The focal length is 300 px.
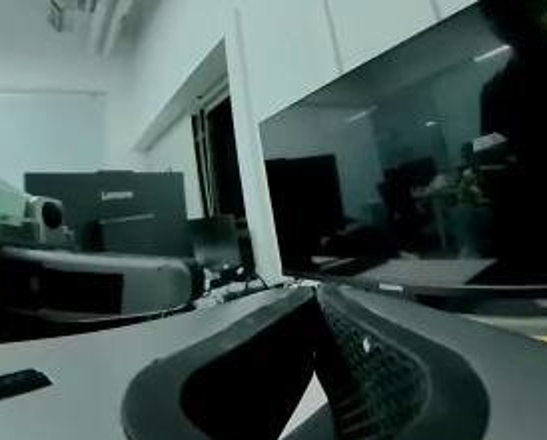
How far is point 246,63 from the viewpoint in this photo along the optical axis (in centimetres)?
108.9

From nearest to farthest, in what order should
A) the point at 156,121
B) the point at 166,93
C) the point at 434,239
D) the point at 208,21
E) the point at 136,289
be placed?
the point at 136,289 < the point at 434,239 < the point at 208,21 < the point at 166,93 < the point at 156,121

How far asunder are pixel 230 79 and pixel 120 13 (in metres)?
1.87

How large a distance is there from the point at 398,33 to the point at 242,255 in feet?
2.97

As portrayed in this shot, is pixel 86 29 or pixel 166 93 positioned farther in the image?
pixel 86 29

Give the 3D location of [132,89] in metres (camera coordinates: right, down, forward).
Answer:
(-1.465, -1.250, 2.763)

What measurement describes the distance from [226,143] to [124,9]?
5.364 feet

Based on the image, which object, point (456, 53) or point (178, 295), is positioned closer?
point (178, 295)

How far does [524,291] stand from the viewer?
29.1 centimetres

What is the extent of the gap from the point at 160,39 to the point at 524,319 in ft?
8.24

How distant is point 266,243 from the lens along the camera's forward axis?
1137mm

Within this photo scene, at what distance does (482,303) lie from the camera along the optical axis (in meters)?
0.43

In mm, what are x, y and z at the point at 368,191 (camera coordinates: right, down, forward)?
(149, -42, 463)

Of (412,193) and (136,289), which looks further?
(412,193)

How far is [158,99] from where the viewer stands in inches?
80.71

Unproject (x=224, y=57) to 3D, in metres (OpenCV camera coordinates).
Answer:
(-0.268, -0.808, 1.380)

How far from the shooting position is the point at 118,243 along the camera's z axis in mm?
839

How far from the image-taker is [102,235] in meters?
0.80

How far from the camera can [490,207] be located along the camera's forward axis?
308 mm

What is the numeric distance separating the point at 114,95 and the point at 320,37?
267.2 cm

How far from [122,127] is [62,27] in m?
1.21

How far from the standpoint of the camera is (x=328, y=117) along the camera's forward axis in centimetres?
50.4

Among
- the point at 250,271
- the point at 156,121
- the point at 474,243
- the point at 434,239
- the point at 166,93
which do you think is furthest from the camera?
the point at 156,121
